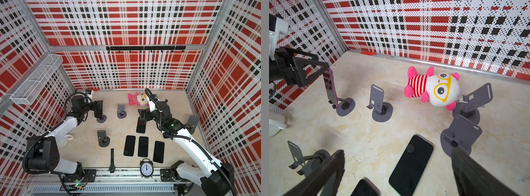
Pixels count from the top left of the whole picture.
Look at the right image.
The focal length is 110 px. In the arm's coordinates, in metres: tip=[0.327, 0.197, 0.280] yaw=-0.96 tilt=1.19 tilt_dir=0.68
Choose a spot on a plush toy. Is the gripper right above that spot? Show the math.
Plush toy: pixel (434, 87)
Where the gripper would land: (413, 184)
Gap right in the picture ≈ 0.098 m
Gap up in the picture ≈ 0.234 m
Picture right, in the arm's axes = (cos(yaw), sin(yaw)) = (cos(-0.96), sin(-0.96)) = (0.574, -0.819)
Picture up, in the arm's axes = (-sin(yaw), cos(yaw)) = (0.819, 0.574)
Move = gap right · picture right + gap up · picture up = 0.098 · (0.574, -0.819) + 0.234 · (0.819, 0.574) = (0.248, 0.054) m
Goal = tip + move = (0.327, 0.197) + (0.248, 0.054) = (0.575, 0.251) m
Distance to move = √(0.248² + 0.054²) = 0.254 m
Lined up (within 0.02 m)? 0.254 ≥ 0.02, so no
